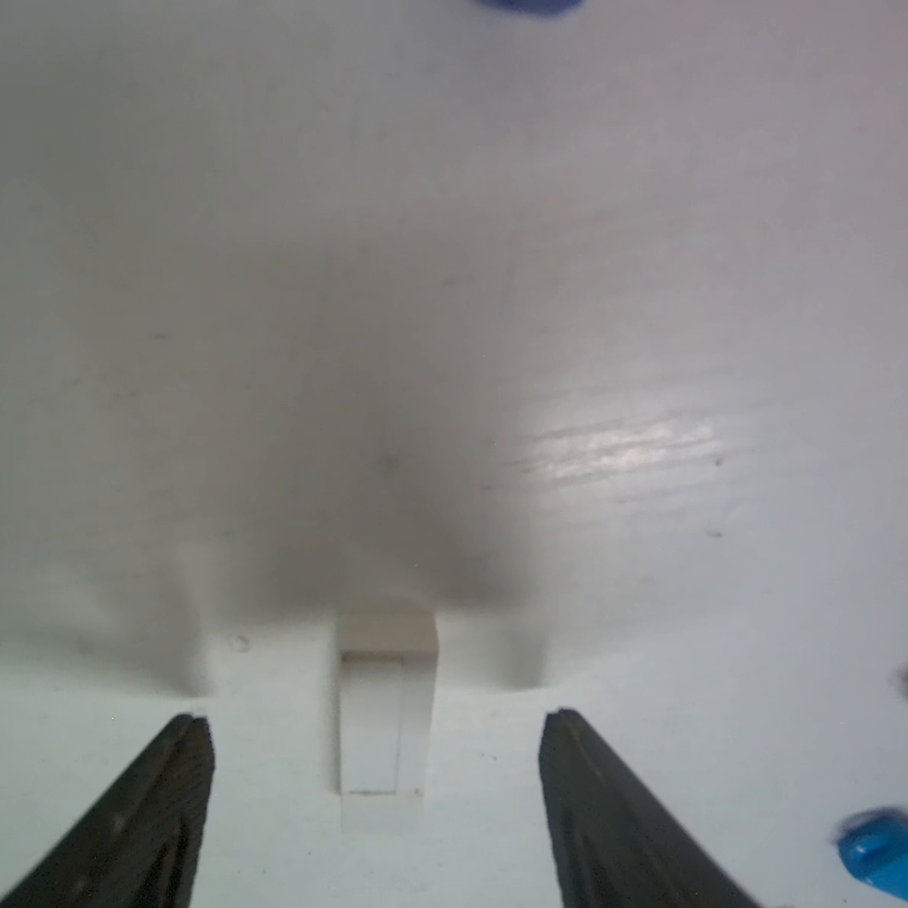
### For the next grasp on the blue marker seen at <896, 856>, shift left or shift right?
Right

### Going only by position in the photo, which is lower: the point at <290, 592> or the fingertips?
The fingertips

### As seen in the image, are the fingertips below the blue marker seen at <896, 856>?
No

